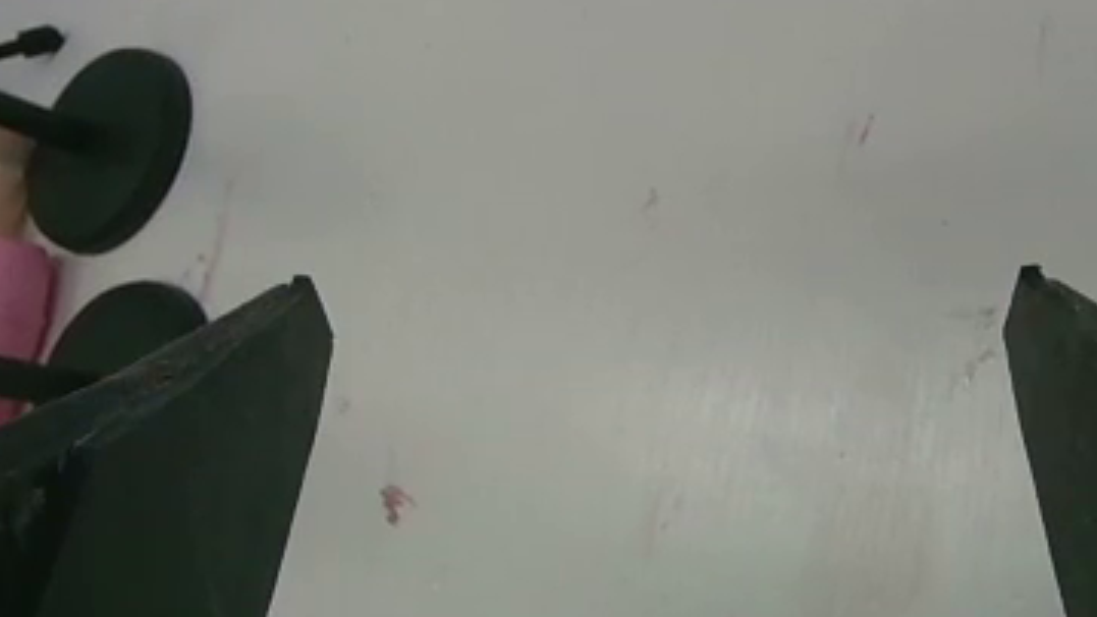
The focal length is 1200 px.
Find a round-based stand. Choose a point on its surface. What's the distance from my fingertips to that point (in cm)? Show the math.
Where the fingertips would meet: at (665, 309), depth ≈ 14.9 cm
Round-based stand: at (90, 197), depth ≈ 59.1 cm
Ahead = object depth - fingertip depth = 59.1 - 14.9 = 44.2 cm
Right of the fingertips ≈ -30.3 cm
Down from the fingertips ≈ 0.4 cm
Straight-line distance = √(ahead² + right² + down²) = √(44.2² + (-30.3)² + 0.4²) = 53.6 cm
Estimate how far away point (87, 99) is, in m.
0.619
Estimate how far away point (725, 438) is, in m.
0.397
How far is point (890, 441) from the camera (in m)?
0.370
